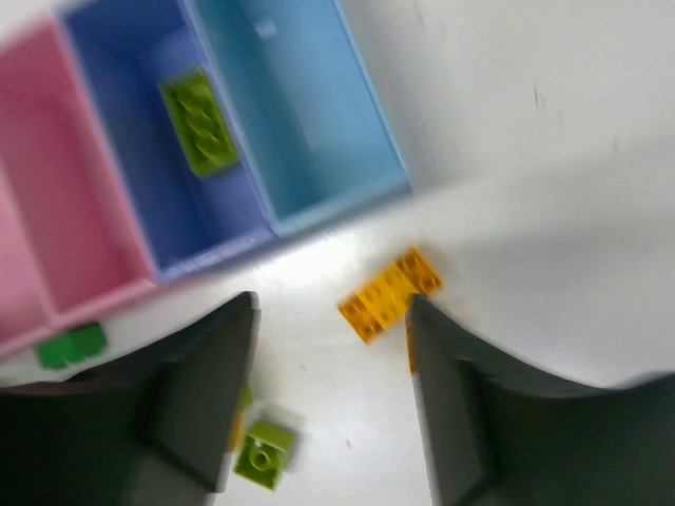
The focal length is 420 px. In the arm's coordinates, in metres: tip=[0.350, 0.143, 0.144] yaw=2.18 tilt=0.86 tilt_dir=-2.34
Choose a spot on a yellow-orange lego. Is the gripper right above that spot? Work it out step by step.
Yellow-orange lego: at (375, 306)
Spot straight below the gripper: (376, 277)
Error right in the picture ~ 0.000 m
Error up in the picture ~ -0.019 m
Picture right, in the arm's axes = (cos(yaw), sin(yaw)) = (cos(2.18), sin(2.18)) = (-0.572, 0.820)
Picture up, in the arm's axes = (-sin(yaw), cos(yaw)) = (-0.820, -0.572)
Move = error right * picture right + error up * picture up = 0.000 * (-0.572, 0.820) + (-0.019) * (-0.820, -0.572) = (0.016, 0.011) m
New position = tip + move = (0.350, 0.143) + (0.016, 0.011) = (0.366, 0.154) m
Length of the move = sqrt(0.016**2 + 0.011**2) = 0.019 m
Lined up (within 0.02 m)? 0.019 < 0.02, so yes
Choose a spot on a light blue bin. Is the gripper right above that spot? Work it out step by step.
Light blue bin: at (317, 142)
Spot straight below the gripper: (376, 277)
Error right in the picture ~ -0.040 m
Error up in the picture ~ 0.085 m
Picture right, in the arm's axes = (cos(yaw), sin(yaw)) = (cos(2.18), sin(2.18)) = (-0.572, 0.820)
Picture up, in the arm's axes = (-sin(yaw), cos(yaw)) = (-0.820, -0.572)
Move = error right * picture right + error up * picture up = -0.040 * (-0.572, 0.820) + 0.085 * (-0.820, -0.572) = (-0.047, -0.081) m
New position = tip + move = (0.350, 0.143) + (-0.047, -0.081) = (0.303, 0.062) m
Length of the move = sqrt((-0.047)**2 + (-0.081)**2) = 0.094 m
Lined up (within 0.02 m)? 0.094 >= 0.02, so no
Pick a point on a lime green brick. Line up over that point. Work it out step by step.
Lime green brick: at (209, 150)
Spot straight below the gripper: (376, 277)
Error right in the picture ~ -0.112 m
Error up in the picture ~ 0.081 m
Picture right, in the arm's axes = (cos(yaw), sin(yaw)) = (cos(2.18), sin(2.18)) = (-0.572, 0.820)
Picture up, in the arm's axes = (-sin(yaw), cos(yaw)) = (-0.820, -0.572)
Move = error right * picture right + error up * picture up = -0.112 * (-0.572, 0.820) + 0.081 * (-0.820, -0.572) = (-0.002, -0.138) m
New position = tip + move = (0.350, 0.143) + (-0.002, -0.138) = (0.348, 0.005) m
Length of the move = sqrt((-0.002)**2 + (-0.138)**2) = 0.138 m
Already lined up (within 0.02 m)? 0.138 >= 0.02, so no
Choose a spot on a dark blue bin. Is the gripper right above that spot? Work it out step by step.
Dark blue bin: at (134, 44)
Spot straight below the gripper: (376, 277)
Error right in the picture ~ -0.168 m
Error up in the picture ~ 0.155 m
Picture right, in the arm's axes = (cos(yaw), sin(yaw)) = (cos(2.18), sin(2.18)) = (-0.572, 0.820)
Picture up, in the arm's axes = (-sin(yaw), cos(yaw)) = (-0.820, -0.572)
Move = error right * picture right + error up * picture up = -0.168 * (-0.572, 0.820) + 0.155 * (-0.820, -0.572) = (-0.031, -0.226) m
New position = tip + move = (0.350, 0.143) + (-0.031, -0.226) = (0.319, -0.083) m
Length of the move = sqrt((-0.031)**2 + (-0.226)**2) = 0.228 m
Lined up (within 0.02 m)? 0.228 >= 0.02, so no
